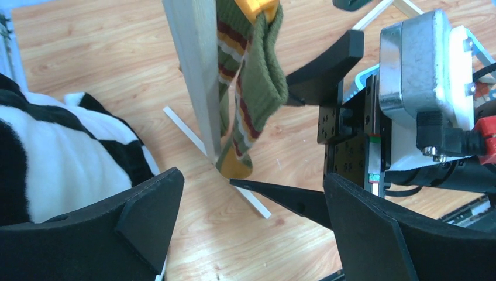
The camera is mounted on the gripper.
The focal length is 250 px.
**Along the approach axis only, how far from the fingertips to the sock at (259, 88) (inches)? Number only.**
0.7

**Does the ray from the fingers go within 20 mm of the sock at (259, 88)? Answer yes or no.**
no

